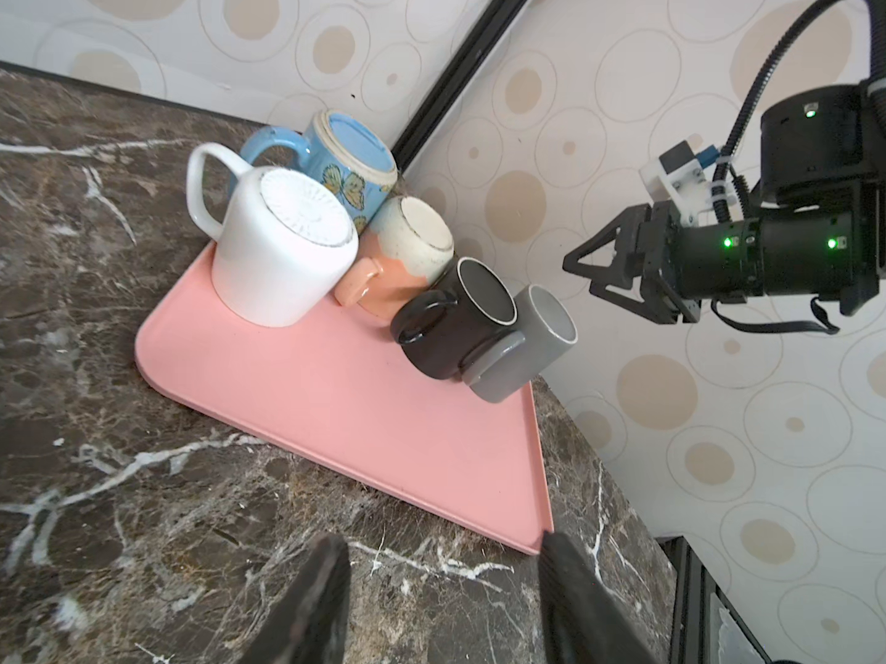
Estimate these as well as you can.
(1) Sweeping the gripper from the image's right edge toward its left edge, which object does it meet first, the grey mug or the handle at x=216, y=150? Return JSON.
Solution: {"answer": "the grey mug"}
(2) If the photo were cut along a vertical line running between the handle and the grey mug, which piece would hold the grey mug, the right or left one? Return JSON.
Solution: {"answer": "right"}
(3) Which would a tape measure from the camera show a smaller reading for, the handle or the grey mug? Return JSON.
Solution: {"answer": "the handle"}
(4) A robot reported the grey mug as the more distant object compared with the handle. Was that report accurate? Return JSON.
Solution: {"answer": "yes"}
